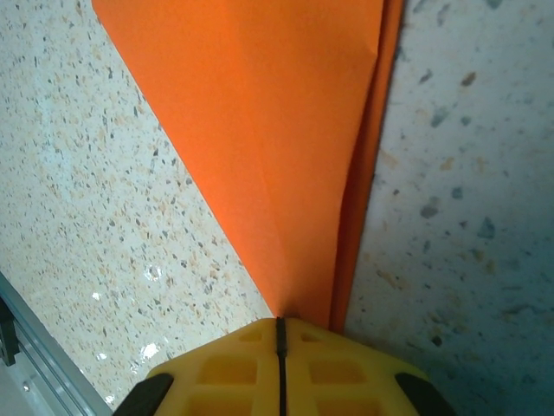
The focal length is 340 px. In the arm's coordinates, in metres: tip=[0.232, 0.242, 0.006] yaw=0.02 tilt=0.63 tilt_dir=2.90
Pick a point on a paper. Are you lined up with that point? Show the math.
Paper: pixel (277, 130)
Where the gripper would land if it went straight down: (287, 333)
Offset right in the picture ≈ 0.002 m
Offset up in the picture ≈ 0.056 m
Picture right, in the arm's axes = (cos(yaw), sin(yaw)) = (cos(0.02), sin(0.02)) = (1.000, 0.020)
Picture up, in the arm's axes = (-sin(yaw), cos(yaw)) = (-0.020, 1.000)
Move = offset right * picture right + offset up * picture up = 0.002 * (1.000, 0.020) + 0.056 * (-0.020, 1.000) = (0.001, 0.056) m
Goal = tip + move = (0.232, 0.242) + (0.001, 0.056) = (0.233, 0.298) m
Length of the move = sqrt(0.001^2 + 0.056^2) = 0.056 m
Lined up (within 0.02 m)? 0.056 >= 0.02, so no
